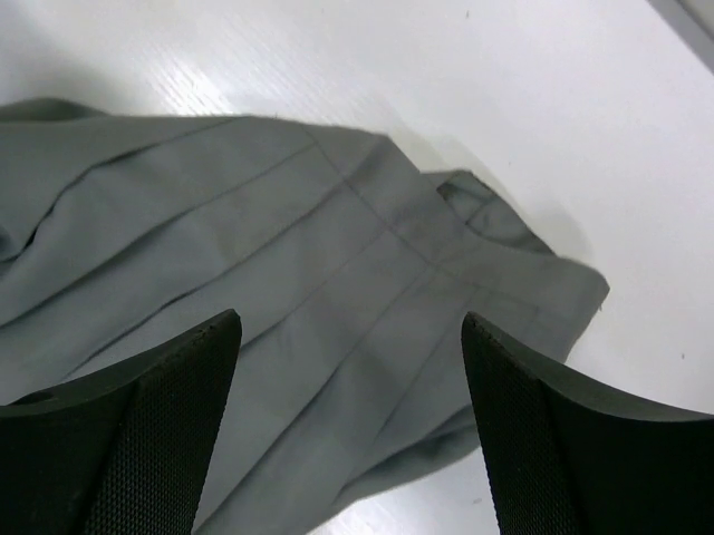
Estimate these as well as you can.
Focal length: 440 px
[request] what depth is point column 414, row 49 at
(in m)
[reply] 0.319 metres
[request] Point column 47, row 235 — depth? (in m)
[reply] 0.278 metres
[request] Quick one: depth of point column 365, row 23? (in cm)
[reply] 31.7 centimetres
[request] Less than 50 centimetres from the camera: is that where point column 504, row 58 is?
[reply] yep
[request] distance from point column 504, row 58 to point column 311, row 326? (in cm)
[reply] 24.0 centimetres
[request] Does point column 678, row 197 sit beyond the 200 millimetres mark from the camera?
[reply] yep
